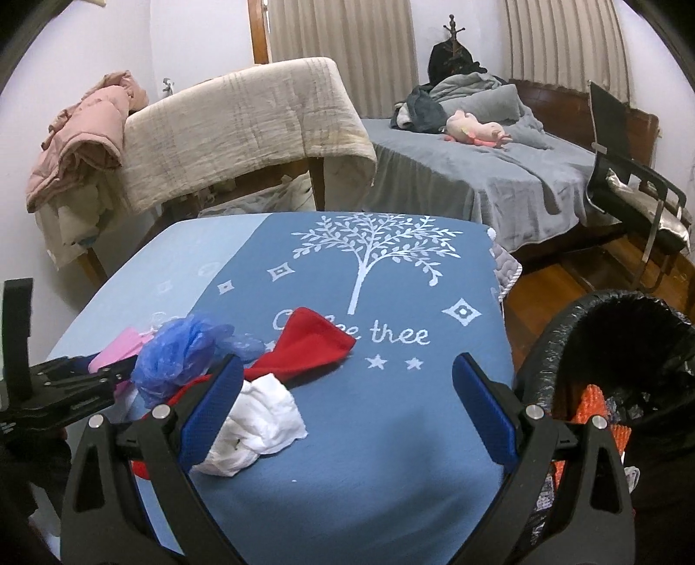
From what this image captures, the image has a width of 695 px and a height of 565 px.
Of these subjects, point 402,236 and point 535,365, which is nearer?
point 535,365

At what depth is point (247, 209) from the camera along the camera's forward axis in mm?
1730

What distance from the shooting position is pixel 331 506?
0.111 meters

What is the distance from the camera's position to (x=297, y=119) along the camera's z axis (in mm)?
551

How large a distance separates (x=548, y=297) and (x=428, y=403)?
1.018 m

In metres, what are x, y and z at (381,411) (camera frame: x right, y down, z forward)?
(0.021, 0.082, 0.157)

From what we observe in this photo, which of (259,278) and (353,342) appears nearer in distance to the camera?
(353,342)

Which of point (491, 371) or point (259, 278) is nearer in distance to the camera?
point (491, 371)

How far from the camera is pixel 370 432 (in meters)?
0.146

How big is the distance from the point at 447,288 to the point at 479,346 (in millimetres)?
68

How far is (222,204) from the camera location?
1926mm

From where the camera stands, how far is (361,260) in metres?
0.285

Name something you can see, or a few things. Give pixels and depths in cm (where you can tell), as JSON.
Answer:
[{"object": "black bag", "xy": [617, 348]}, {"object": "printed white tree", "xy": [369, 257], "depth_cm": 28.9}, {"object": "red cloth", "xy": [303, 343], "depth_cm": 18.5}, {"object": "white crumpled rag", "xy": [256, 426], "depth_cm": 12.5}]

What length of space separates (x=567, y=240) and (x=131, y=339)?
144.4 cm

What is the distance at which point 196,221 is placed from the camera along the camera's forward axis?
444 millimetres

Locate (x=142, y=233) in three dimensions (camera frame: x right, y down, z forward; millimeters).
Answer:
(-1406, -352, 1388)

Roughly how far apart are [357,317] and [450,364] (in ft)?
0.281

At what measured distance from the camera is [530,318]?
31.14 inches
